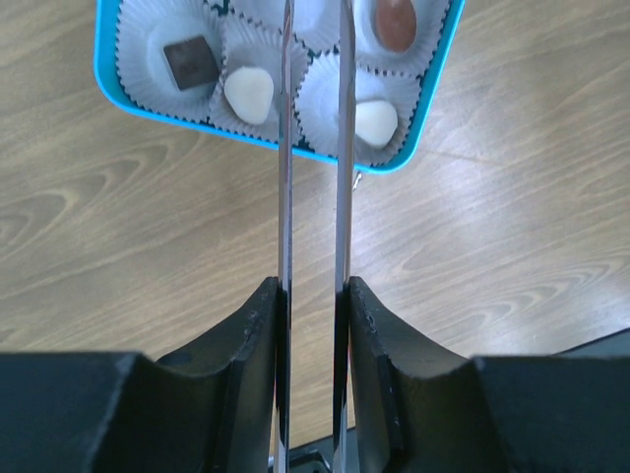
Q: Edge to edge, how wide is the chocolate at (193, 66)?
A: 27 mm
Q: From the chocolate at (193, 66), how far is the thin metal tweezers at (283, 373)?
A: 203 mm
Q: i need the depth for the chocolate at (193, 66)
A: 241 mm
